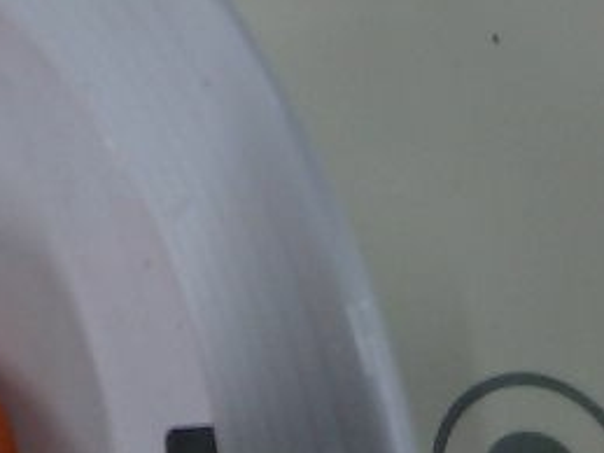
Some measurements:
Between the spot at pixel 211,115 and the spot at pixel 134,199, which is at greater depth?
Answer: the spot at pixel 134,199
How far off is the spot at pixel 579,279 from whoever took this picture? [mm]
Answer: around 186 mm
Need depth of the spot at pixel 152,57 from the camera. [mm]
Answer: around 123 mm
Would you say the spot at pixel 94,155 is behind the spot at pixel 518,33, depth-wise, from the camera's view? True or false?
Answer: false
Depth to the spot at pixel 24,304, please. [mm]
Answer: around 189 mm
Can you estimate how far the spot at pixel 211,115 is from the spot at pixel 24,304? [mm]
Answer: around 83 mm
